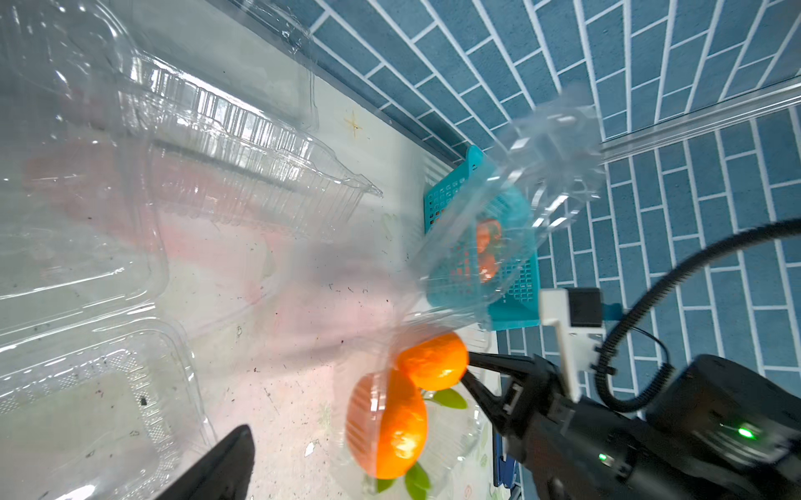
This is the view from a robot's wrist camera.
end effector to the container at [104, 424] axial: 6 centimeters.
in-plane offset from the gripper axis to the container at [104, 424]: 19 centimeters left and 8 centimeters down.
